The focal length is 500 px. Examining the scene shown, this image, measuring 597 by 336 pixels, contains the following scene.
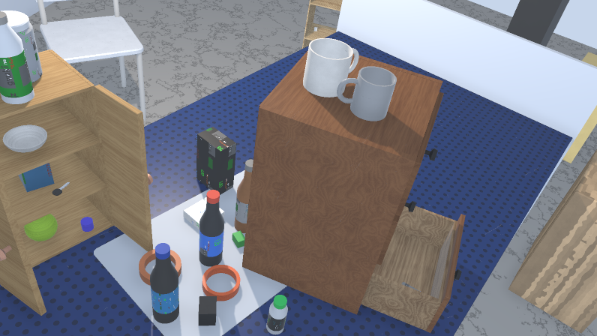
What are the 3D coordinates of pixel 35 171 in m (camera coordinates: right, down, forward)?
(-0.617, 0.008, 1.170)

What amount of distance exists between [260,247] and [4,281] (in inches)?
23.00

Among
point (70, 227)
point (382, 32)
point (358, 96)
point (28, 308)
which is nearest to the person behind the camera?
point (358, 96)

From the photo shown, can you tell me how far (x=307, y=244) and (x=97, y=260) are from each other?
1.763ft

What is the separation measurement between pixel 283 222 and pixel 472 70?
138.1 cm

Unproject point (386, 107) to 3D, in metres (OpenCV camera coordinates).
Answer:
(0.175, -0.120, 0.994)

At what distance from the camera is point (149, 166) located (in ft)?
5.06

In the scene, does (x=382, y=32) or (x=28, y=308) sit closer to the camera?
(x=28, y=308)

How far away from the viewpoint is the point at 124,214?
49.95 inches

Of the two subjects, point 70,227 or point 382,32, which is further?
point 382,32

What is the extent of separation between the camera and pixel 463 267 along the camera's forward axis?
55.55 inches

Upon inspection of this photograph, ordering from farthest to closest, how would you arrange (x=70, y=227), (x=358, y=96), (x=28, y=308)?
(x=70, y=227), (x=28, y=308), (x=358, y=96)

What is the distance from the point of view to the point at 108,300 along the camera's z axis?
46.20 inches

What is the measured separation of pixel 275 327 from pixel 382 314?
11.12 inches

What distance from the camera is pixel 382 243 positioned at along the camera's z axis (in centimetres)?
106.7

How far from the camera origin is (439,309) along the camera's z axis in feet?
3.77

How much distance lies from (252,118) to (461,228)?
85.0 cm

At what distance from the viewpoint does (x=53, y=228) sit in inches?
49.03

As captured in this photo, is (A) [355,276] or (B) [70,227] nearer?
(A) [355,276]

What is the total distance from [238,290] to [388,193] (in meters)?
0.48

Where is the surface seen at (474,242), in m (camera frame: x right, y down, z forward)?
(0.524, 0.222, 1.491)

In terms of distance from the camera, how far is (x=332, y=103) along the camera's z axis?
102.8 centimetres

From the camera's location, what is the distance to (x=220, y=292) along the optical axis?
1.23 metres
